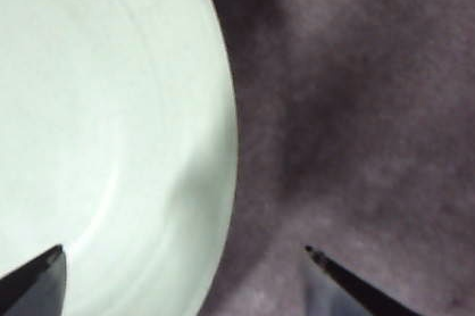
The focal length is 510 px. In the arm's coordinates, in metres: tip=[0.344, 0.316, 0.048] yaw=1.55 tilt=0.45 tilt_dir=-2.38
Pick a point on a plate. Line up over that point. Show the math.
Plate: pixel (26, 86)
Where the gripper would land: (201, 250)
Error right in the image ≈ -0.067 m
Error up in the image ≈ 0.048 m
Image right, in the arm's axes = (cos(yaw), sin(yaw)) = (cos(1.55), sin(1.55)) = (0.021, 1.000)
Image up, in the arm's axes = (-sin(yaw), cos(yaw)) = (-1.000, 0.021)
Move = error right · image right + error up · image up = -0.067 · (0.021, 1.000) + 0.048 · (-1.000, 0.021) = (-0.049, -0.066) m
Target = tip + move = (0.344, 0.316) + (-0.049, -0.066) = (0.295, 0.250) m
Distance to move = √((-0.049)² + (-0.066)²) = 0.082 m
Lined up before the move (within 0.02 m)? 0.082 ≥ 0.02, so no
